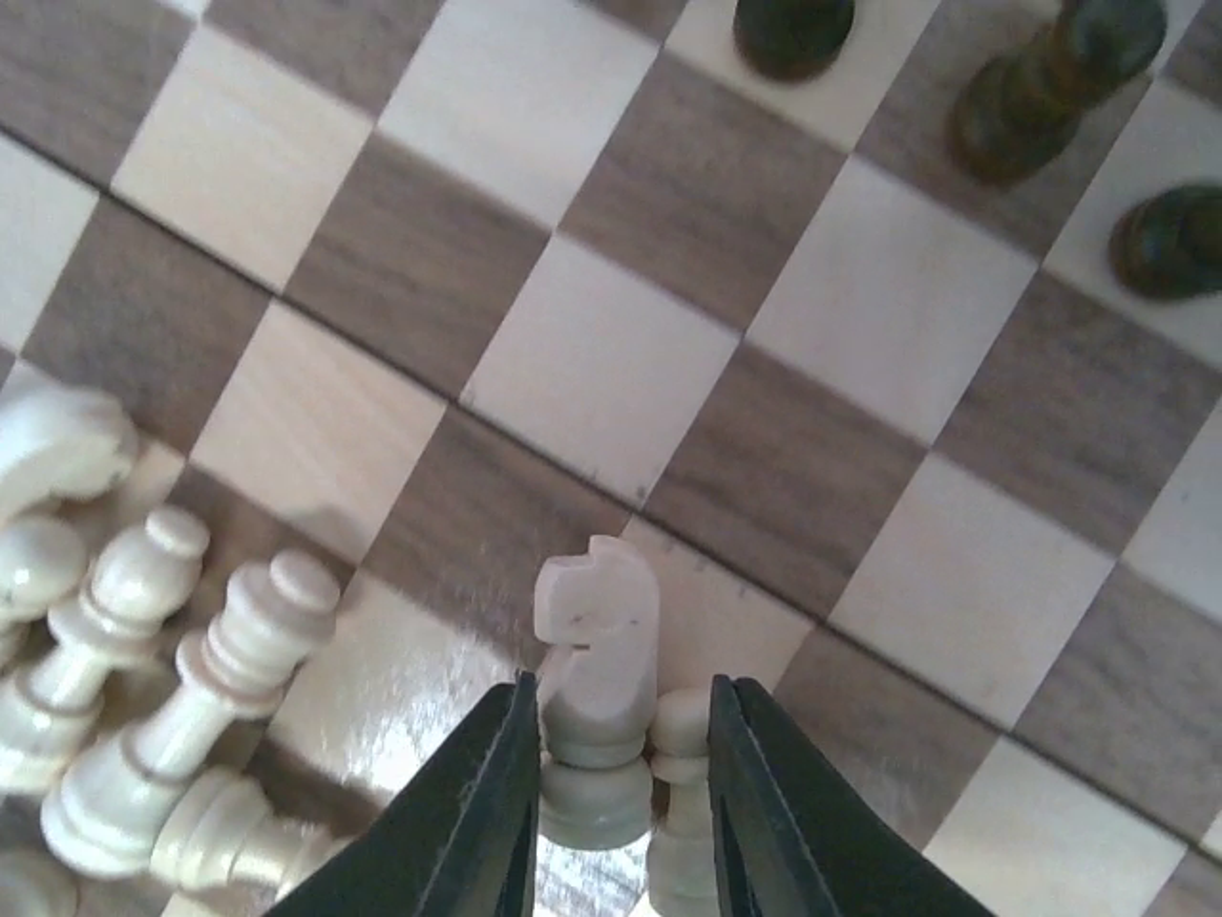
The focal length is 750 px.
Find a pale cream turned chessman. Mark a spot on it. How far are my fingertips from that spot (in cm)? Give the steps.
Where the fingertips would meet: at (624, 720), depth ≈ 9.6 cm
Pale cream turned chessman: at (107, 810), depth ≈ 9.8 cm
Forward = object depth - fingertip depth = 9.8 - 9.6 = 0.2 cm
Right of the fingertips ≈ -6.9 cm
Down from the fingertips ≈ 1.3 cm
Straight-line distance = √(forward² + right² + down²) = √(0.2² + (-6.9)² + 1.3²) = 7.0 cm
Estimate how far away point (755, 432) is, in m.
0.11
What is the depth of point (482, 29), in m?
0.11
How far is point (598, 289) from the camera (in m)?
0.11
